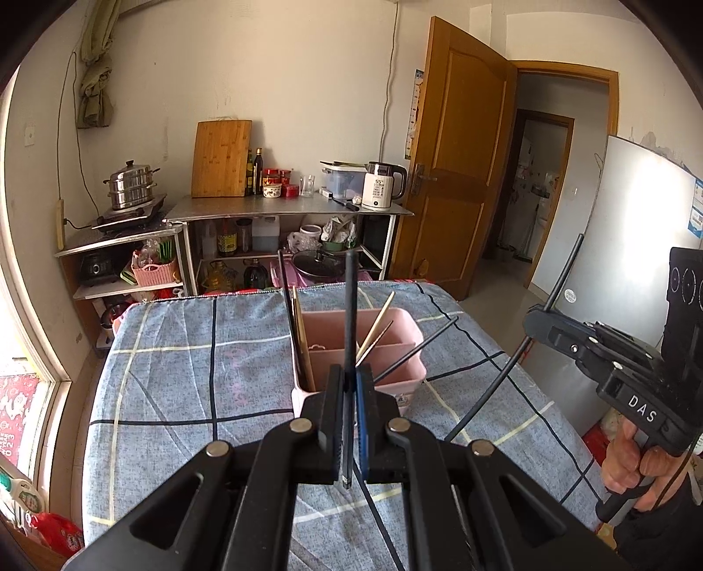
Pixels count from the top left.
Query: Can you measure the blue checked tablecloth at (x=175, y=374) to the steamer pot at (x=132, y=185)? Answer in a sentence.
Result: In the real scene, the blue checked tablecloth at (x=175, y=374) and the steamer pot at (x=132, y=185) are separated by 1069mm, point to point.
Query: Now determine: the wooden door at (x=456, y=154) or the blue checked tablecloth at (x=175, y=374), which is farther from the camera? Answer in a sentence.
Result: Seen from the camera, of the wooden door at (x=456, y=154) and the blue checked tablecloth at (x=175, y=374) the further one is the wooden door.
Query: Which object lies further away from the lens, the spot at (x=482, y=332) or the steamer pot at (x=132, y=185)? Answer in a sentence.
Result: When the spot at (x=482, y=332) and the steamer pot at (x=132, y=185) are compared by camera distance, the farther is the steamer pot at (x=132, y=185).
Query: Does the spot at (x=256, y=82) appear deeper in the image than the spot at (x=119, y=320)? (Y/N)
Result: Y
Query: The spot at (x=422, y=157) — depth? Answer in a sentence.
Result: In this image, the depth of the spot at (x=422, y=157) is roughly 1274mm.
